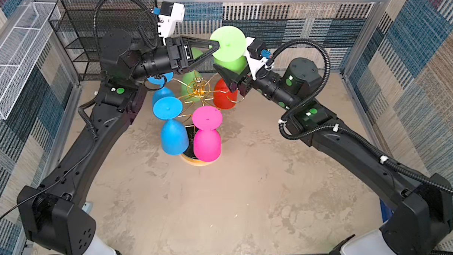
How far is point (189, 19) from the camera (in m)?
1.07
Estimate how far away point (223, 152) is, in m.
1.00
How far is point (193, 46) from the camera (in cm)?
60.1
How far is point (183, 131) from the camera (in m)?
0.76
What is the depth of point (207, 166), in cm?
96.0
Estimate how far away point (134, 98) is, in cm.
54.8
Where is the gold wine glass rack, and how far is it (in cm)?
(196, 96), 77.7 cm
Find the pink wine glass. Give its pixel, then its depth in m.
(207, 118), 0.710 m
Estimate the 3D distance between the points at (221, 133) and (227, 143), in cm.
4.1
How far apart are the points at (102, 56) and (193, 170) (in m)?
0.57
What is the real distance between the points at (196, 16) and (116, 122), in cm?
65.9
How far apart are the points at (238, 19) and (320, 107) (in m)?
0.58
